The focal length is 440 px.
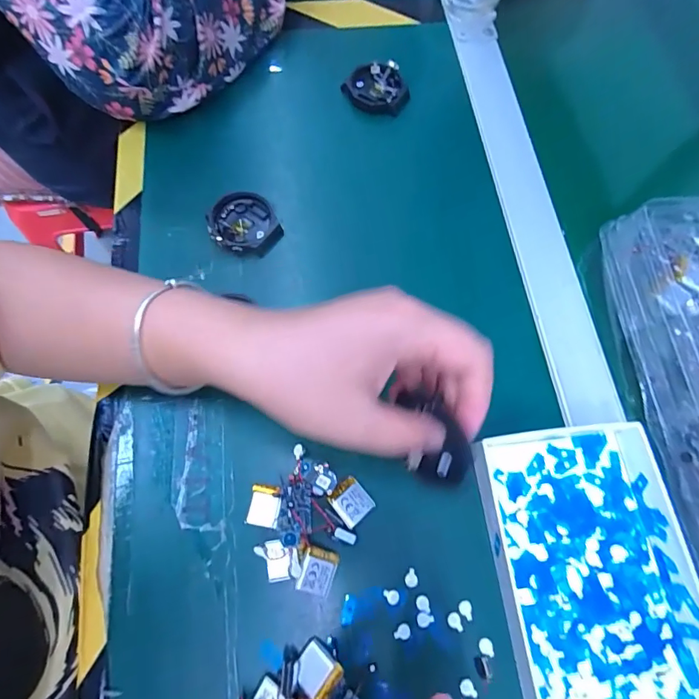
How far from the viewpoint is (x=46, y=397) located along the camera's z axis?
400 millimetres

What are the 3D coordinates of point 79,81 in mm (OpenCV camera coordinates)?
(-202, -200, 317)

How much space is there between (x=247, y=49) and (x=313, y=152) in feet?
0.359

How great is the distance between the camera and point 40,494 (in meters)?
0.301

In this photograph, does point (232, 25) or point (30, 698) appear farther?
point (232, 25)

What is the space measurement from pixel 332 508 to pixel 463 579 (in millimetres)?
86

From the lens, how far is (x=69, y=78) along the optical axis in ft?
1.035

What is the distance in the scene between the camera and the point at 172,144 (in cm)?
35.4

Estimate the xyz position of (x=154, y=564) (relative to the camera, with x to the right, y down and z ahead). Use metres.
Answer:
(-0.116, 0.126, 0.260)

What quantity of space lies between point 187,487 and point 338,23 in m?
0.432

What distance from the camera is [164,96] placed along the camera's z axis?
0.342 m

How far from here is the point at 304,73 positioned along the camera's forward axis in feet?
1.279

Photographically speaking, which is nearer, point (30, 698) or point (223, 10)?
point (30, 698)

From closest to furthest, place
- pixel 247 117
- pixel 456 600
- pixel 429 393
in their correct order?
pixel 429 393, pixel 456 600, pixel 247 117

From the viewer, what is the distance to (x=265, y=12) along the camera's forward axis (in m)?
0.386

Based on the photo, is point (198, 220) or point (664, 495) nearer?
point (664, 495)

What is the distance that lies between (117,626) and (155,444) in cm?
9.9

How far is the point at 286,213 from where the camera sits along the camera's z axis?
1.227 ft

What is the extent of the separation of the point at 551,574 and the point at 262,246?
0.926 feet

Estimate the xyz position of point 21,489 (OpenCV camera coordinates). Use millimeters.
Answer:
(-224, 95, 297)

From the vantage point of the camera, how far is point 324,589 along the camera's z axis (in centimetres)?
25.5

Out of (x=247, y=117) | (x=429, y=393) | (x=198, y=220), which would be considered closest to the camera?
(x=429, y=393)

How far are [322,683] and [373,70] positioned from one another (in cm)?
44.7
